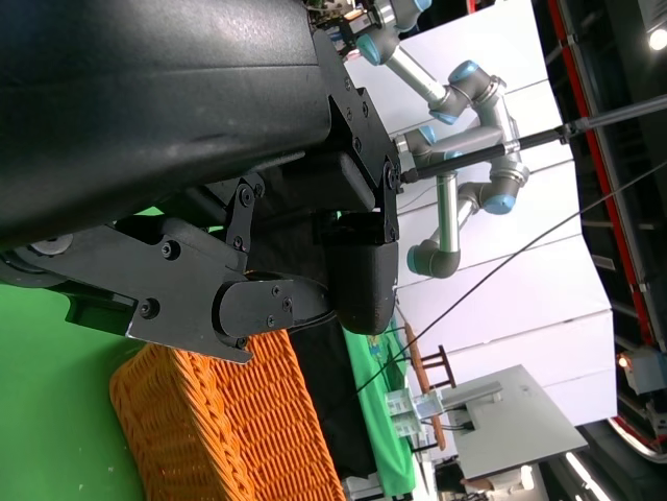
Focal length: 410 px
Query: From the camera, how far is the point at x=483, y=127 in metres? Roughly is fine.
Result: The distance between the lens and the point at x=483, y=127 is 1.6 metres.
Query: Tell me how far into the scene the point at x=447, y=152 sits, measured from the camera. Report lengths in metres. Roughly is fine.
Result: By my estimate, the point at x=447, y=152 is 1.4 metres from the camera.
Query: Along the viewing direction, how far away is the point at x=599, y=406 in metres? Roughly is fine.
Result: The point at x=599, y=406 has a depth from the camera of 2.1 metres.
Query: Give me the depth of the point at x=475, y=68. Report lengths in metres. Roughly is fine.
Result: From the viewpoint of this photo, the point at x=475, y=68 is 1.5 metres away.
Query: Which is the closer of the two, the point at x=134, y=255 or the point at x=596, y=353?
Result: From the camera's viewpoint, the closer of the point at x=134, y=255 and the point at x=596, y=353 is the point at x=134, y=255.
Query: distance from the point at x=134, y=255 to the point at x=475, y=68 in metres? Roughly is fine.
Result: In the real scene, the point at x=134, y=255 and the point at x=475, y=68 are separated by 1.7 metres, point to point.
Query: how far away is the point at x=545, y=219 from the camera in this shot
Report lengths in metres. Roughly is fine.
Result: Measured from the camera, the point at x=545, y=219 is 1.9 metres away.
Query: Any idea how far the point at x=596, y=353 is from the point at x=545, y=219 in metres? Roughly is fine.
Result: The actual distance between the point at x=596, y=353 and the point at x=545, y=219 is close to 0.7 metres.
